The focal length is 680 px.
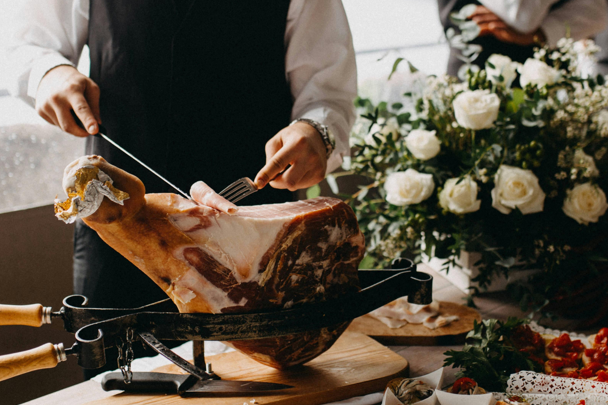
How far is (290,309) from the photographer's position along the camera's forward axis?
3.92 ft

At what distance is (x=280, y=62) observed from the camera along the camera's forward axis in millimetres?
1744

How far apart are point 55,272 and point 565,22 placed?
6.80ft

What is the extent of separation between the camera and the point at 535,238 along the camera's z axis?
1.68 meters

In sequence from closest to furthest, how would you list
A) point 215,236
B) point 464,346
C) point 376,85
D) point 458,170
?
point 215,236
point 464,346
point 458,170
point 376,85

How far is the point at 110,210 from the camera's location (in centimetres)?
111

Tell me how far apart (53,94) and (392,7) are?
79.7 inches

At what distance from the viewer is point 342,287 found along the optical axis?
4.24ft

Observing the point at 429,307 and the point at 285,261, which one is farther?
the point at 429,307

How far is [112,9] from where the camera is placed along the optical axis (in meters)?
1.63

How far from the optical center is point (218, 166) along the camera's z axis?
5.59 feet

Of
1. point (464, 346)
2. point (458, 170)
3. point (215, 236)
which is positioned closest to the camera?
point (215, 236)

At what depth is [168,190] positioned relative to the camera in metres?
1.71

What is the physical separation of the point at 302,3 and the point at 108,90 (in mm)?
530

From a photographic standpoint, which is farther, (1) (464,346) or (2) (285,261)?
(1) (464,346)

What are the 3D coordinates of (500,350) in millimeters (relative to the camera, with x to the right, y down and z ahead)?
(381, 287, 1305)

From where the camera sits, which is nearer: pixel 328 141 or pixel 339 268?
pixel 339 268

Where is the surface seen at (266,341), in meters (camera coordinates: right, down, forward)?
(-0.07, 0.25, 1.24)

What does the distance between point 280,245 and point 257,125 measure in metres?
0.61

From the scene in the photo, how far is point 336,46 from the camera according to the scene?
1717 millimetres

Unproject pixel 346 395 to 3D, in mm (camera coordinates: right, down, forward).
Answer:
(80, 360, 1271)

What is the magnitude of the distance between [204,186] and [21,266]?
1.13 m

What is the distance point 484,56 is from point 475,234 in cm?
108
